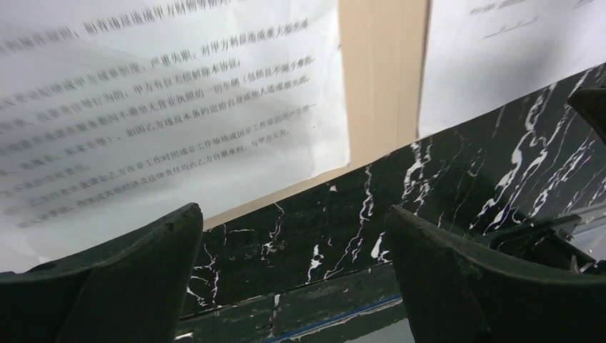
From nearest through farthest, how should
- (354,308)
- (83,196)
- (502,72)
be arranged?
(83,196) → (502,72) → (354,308)

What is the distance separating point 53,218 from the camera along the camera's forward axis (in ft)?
0.480

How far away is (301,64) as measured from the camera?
15.6 cm

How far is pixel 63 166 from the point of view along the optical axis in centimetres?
13.6

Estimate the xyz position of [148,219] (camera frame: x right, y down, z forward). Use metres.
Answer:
(-0.081, 0.024, 0.168)

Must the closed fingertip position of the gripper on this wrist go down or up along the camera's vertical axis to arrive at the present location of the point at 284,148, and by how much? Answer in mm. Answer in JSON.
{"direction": "up", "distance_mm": 33}

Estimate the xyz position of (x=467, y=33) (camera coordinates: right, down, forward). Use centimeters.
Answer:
(10.6, -8.8, 19.1)

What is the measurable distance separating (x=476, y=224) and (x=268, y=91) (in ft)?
0.975

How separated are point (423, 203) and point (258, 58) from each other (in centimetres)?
19.8

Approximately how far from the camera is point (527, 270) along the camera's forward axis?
7.1 centimetres

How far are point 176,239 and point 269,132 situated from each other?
0.252 ft

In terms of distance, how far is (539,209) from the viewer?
393 mm

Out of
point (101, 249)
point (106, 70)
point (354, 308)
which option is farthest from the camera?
point (354, 308)

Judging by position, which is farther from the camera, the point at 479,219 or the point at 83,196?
the point at 479,219

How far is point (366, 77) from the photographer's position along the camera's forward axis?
0.578 ft

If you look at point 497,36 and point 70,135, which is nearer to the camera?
point 70,135

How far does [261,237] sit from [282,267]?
4.1 cm

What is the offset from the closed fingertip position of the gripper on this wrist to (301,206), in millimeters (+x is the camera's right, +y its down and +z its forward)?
(5, 4, 62)

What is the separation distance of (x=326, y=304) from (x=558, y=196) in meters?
0.341

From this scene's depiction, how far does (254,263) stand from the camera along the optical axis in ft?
0.728

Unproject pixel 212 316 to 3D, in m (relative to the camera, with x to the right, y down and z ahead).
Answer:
(-0.065, 0.109, 0.236)

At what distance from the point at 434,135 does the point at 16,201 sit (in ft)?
0.822

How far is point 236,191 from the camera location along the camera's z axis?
0.182 meters

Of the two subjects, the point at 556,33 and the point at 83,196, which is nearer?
the point at 83,196

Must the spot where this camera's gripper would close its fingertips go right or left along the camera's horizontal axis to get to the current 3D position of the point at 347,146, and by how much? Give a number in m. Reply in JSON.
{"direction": "right", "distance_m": 0.034}

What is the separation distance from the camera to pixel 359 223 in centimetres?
24.8

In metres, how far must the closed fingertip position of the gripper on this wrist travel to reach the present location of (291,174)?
0.046
